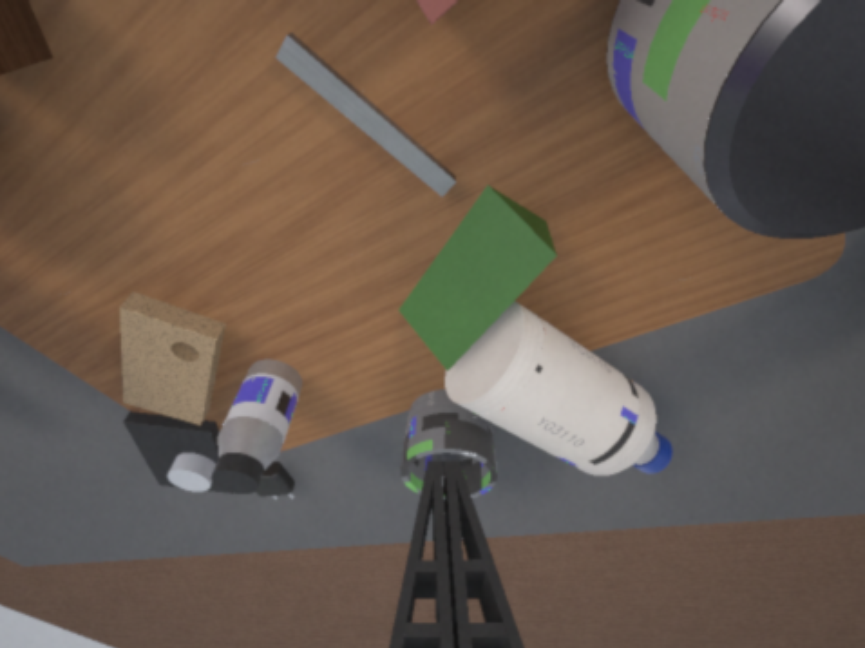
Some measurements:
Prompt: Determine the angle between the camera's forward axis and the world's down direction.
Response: 40°

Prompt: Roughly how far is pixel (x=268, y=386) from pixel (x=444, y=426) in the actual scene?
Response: 129 mm

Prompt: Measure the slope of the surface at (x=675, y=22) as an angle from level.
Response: 90°

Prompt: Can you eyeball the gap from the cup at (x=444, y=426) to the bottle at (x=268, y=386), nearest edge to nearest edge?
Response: 86 mm

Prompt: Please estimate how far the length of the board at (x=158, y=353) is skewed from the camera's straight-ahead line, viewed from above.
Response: 23°

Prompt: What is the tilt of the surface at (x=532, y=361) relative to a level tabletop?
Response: 50°

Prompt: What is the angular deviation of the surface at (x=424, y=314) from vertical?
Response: 48°

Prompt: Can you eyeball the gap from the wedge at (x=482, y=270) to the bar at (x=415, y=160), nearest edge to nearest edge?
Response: 17 mm

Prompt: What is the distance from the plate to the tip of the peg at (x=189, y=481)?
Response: 18 mm

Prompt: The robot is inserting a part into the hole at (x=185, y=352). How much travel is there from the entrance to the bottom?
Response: 9 mm

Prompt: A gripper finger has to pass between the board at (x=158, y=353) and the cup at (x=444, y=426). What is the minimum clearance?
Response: 150 mm

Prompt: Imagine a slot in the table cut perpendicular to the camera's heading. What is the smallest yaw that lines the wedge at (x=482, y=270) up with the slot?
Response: 59°

